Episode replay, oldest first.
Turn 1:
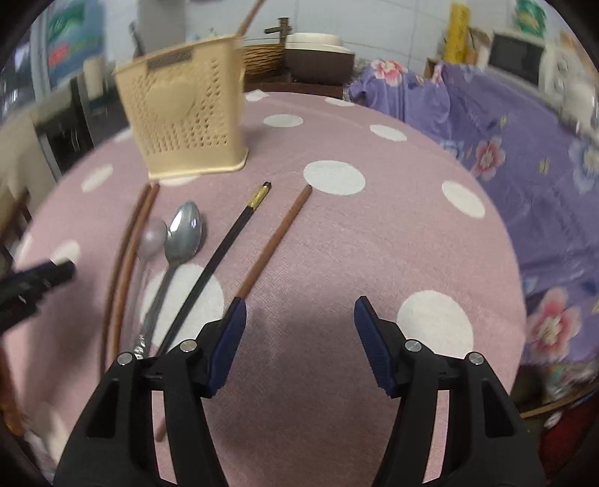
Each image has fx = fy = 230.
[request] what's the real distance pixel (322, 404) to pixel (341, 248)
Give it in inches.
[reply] 4.7
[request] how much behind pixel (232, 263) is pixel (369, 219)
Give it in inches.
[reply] 1.5
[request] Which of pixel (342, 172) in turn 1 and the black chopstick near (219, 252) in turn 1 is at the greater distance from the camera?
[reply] pixel (342, 172) in turn 1
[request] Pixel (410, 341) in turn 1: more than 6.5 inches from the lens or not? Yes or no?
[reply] No
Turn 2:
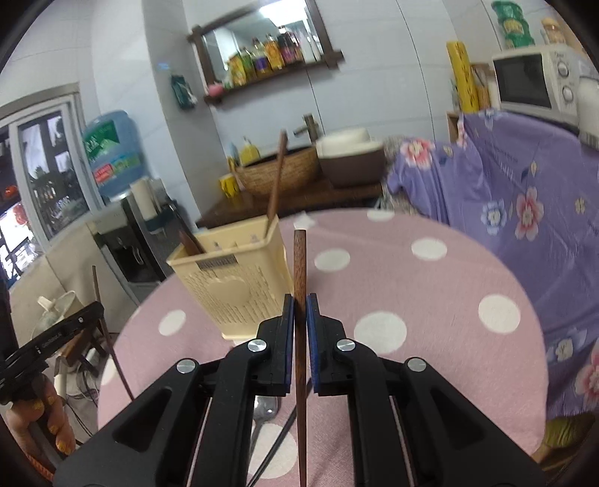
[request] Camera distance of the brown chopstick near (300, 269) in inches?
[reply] 4.8
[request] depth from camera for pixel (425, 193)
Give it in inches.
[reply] 25.8
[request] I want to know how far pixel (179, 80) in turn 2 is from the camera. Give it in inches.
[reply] 32.2
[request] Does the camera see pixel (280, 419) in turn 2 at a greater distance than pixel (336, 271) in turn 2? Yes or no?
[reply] No
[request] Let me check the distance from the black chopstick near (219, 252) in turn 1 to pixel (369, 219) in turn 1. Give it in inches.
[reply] 5.3
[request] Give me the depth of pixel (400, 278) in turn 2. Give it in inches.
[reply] 13.4
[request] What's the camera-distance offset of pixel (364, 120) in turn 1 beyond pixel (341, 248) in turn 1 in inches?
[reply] 8.0
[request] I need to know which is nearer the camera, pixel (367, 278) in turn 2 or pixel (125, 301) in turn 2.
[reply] pixel (367, 278) in turn 2
